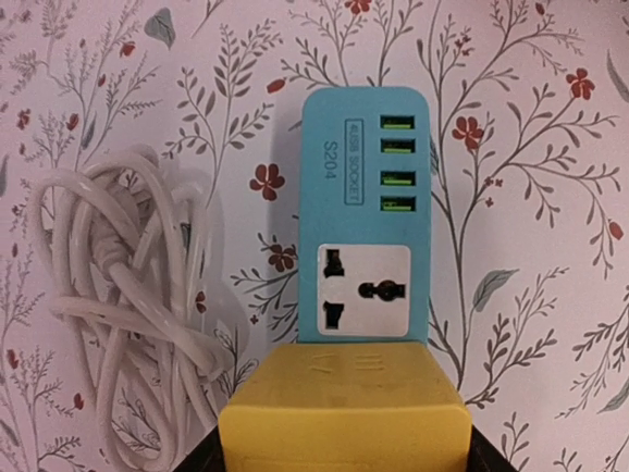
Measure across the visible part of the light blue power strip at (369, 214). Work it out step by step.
Physical size ≈ 4.8 cm
Opposite edges: (299, 214), (430, 214)
Size in the image = 430 − 299 = 131 px
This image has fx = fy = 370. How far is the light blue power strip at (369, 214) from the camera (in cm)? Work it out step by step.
Depth = focal length × physical size / size in the image = 370 × 4.8 / 131 = 13.6 cm
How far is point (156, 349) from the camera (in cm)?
16.7
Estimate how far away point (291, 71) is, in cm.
16.5
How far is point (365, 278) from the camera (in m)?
0.134
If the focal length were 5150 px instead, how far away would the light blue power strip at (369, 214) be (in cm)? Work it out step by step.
Depth = focal length × physical size / size in the image = 5150 × 4.8 / 131 = 188.7 cm
